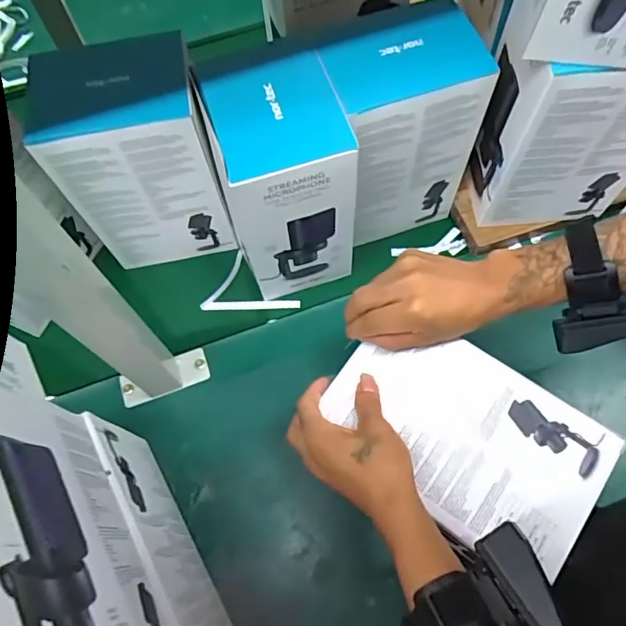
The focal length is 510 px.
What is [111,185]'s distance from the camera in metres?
0.505

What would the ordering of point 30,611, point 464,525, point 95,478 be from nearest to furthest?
point 30,611 < point 95,478 < point 464,525

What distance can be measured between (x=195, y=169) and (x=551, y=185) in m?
0.379

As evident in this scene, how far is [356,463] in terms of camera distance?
38.1 cm

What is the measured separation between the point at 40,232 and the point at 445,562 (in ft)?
2.476

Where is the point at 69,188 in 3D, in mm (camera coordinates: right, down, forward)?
(-240, -122, 498)

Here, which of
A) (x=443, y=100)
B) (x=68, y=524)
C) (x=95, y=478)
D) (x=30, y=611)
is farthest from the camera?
(x=443, y=100)

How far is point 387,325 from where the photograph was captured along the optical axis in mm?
413

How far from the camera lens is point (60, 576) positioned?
186 mm

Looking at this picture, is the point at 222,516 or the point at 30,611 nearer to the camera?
the point at 30,611

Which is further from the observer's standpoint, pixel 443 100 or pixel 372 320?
pixel 443 100

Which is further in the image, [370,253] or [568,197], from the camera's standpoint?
[370,253]

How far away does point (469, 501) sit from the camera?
16.35 inches

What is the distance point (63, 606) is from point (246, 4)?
0.884m

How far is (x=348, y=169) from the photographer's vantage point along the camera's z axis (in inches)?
17.66

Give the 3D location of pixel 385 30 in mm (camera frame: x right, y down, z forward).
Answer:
(69, -269, 481)

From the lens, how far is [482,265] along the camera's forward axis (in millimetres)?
427

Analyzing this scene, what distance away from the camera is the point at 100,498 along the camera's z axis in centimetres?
34.8

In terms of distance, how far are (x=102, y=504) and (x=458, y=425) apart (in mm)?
289

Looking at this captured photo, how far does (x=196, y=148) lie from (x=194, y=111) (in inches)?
1.53

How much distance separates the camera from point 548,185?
0.550 metres

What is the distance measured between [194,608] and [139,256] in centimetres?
40.0

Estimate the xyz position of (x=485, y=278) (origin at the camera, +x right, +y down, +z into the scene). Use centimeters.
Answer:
(14.3, -2.9, 42.0)
